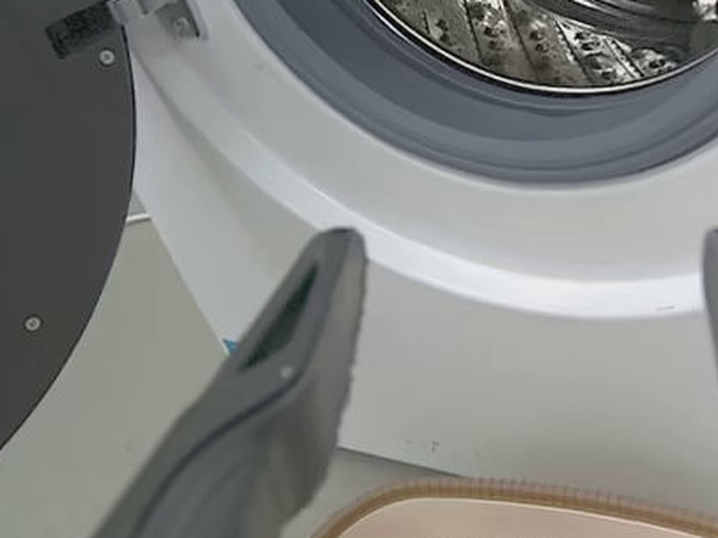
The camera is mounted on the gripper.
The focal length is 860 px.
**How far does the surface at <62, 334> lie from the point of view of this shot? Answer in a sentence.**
The distance between the lens and the surface at <62, 334> is 53.5 centimetres.

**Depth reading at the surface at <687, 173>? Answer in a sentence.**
The camera sees the surface at <687, 173> at a depth of 42.1 centimetres.

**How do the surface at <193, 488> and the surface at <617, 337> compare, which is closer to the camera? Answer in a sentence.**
Of the surface at <193, 488> and the surface at <617, 337>, the shallower in depth is the surface at <193, 488>.

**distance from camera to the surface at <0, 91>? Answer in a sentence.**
From the lens, the surface at <0, 91> is about 47.4 centimetres away.

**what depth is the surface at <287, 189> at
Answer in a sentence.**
The surface at <287, 189> has a depth from the camera of 57.7 centimetres.

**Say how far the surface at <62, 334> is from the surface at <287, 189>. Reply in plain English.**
Straight-line distance, the surface at <62, 334> to the surface at <287, 189>: 15.5 centimetres.

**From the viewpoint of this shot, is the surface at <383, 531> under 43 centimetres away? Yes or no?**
no

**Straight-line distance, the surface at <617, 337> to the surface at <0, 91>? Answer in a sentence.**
From the surface at <617, 337> to the surface at <0, 91> it is 35.8 centimetres.

